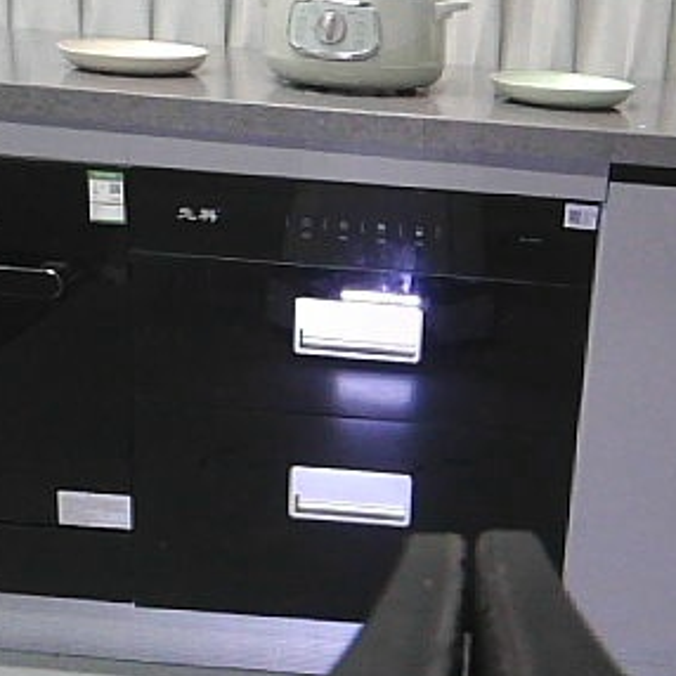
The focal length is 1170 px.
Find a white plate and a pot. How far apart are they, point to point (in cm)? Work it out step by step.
White plate: pixel (100, 55), depth ≈ 162.2 cm
Pot: pixel (362, 39), depth ≈ 156.0 cm
Gap across the image ≈ 36.6 cm
Depth gap = 162.2 − 156.0 = 6.2 cm
Distance = √(gap across the image² + depth gap²) = √(36.6² + 6.2²) = 37.1 cm
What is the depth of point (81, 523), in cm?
163.3
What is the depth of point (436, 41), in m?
1.626
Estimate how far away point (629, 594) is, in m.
1.596
